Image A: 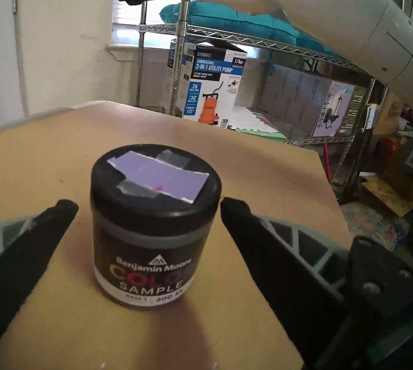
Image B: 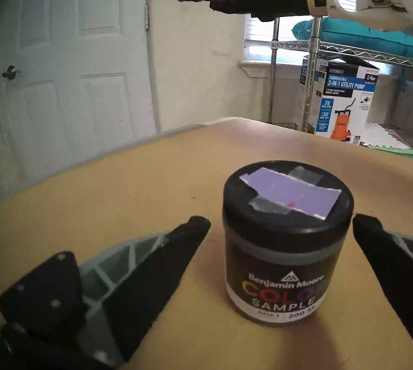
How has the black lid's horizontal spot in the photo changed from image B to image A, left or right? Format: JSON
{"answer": "left"}
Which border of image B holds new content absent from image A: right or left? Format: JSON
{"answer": "left"}
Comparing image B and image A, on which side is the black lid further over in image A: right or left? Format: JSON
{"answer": "left"}
